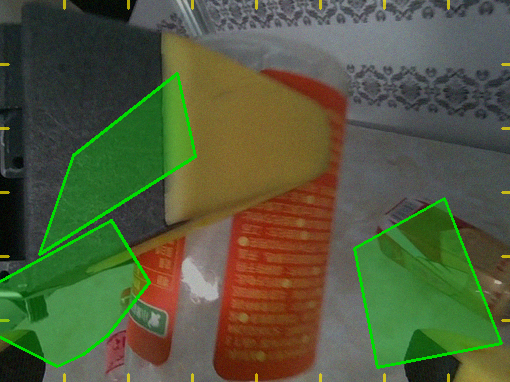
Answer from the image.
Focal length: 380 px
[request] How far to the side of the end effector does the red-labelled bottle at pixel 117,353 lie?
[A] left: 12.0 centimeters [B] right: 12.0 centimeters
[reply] [A] left: 12.0 centimeters
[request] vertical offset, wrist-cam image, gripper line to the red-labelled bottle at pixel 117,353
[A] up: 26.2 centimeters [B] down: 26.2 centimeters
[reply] [B] down: 26.2 centimeters
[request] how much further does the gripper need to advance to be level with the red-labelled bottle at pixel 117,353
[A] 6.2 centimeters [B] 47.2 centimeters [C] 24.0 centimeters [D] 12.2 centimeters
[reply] [C] 24.0 centimeters
